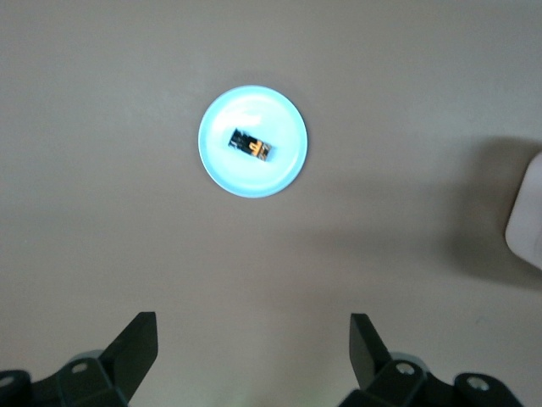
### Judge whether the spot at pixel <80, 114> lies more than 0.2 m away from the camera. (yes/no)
Yes

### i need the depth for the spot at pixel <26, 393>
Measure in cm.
Approximately 9.9 cm

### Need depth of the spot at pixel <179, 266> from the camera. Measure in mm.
Approximately 624 mm

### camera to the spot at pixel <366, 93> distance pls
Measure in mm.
Approximately 551 mm

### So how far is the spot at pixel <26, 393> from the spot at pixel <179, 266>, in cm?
Approximately 53.9 cm

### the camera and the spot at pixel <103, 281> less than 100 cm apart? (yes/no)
Yes

